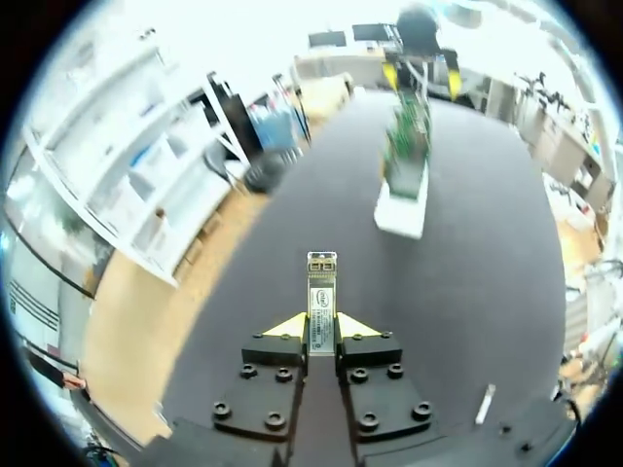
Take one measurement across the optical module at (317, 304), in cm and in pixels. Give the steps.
Physical size ≈ 1.6 cm
Edge pixels: (307, 304), (336, 304)
Size in pixels = 336 - 307 = 29 px
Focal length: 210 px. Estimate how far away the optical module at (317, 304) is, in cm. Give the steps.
Distance = focal length * physical size / size in pixels = 210 * 1.6 / 29 = 11.6 cm
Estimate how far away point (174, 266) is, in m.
1.185
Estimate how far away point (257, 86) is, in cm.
189.2
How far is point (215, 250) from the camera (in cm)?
135.4
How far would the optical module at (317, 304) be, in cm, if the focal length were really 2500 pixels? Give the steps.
Distance = focal length * physical size / size in pixels = 2500 * 1.6 / 29 = 137.9 cm
